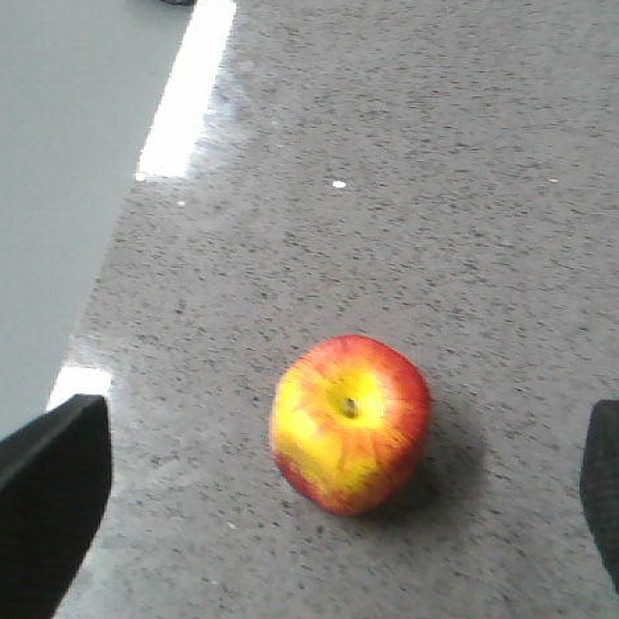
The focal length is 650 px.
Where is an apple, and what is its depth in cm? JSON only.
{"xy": [350, 413], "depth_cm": 26.5}
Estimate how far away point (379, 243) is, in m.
0.386
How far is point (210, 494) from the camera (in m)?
0.312
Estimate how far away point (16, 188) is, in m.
1.495
